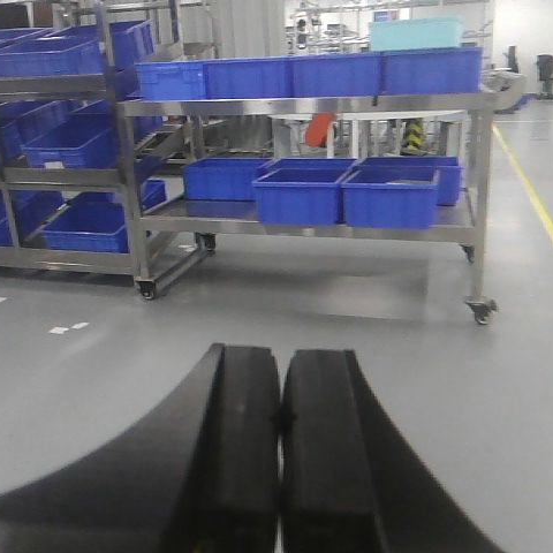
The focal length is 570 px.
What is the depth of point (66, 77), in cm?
231.4
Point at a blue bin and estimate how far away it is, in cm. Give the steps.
Location: (328, 74)
Edge pixels: (293, 76), (381, 73)
Size in pixels = √((381 − 293)² + (76 − 73)²) = 88 px
True size ≈ 31.3 cm
Distance = focal length × true size ÷ size in pixels = 570 × 31.3 ÷ 88 = 202.7 cm
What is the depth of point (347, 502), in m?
0.069
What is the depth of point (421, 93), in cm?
207.3
